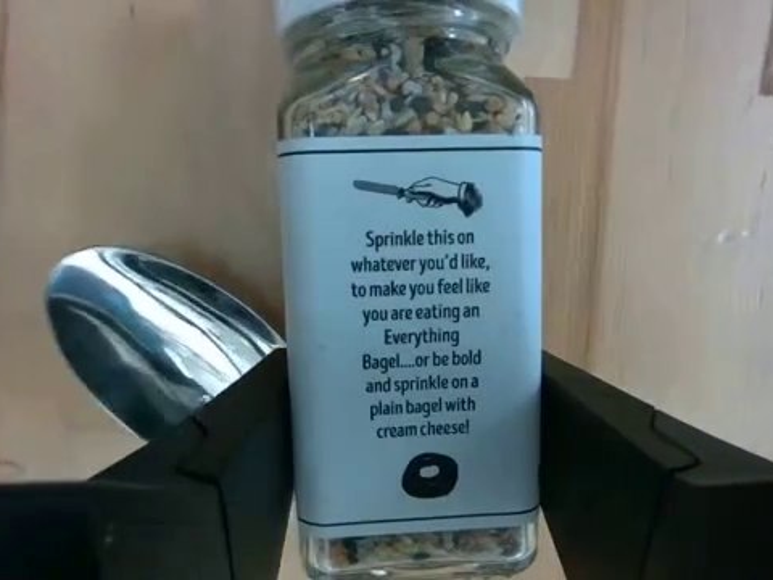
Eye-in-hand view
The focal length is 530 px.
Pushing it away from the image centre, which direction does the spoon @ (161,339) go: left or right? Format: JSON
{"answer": "left"}
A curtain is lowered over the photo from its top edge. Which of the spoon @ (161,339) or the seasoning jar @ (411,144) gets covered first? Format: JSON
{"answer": "the seasoning jar"}
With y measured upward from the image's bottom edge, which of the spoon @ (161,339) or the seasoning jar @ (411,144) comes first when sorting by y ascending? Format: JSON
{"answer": "the spoon"}
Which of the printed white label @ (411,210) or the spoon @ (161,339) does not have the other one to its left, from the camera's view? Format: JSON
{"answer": "the spoon"}
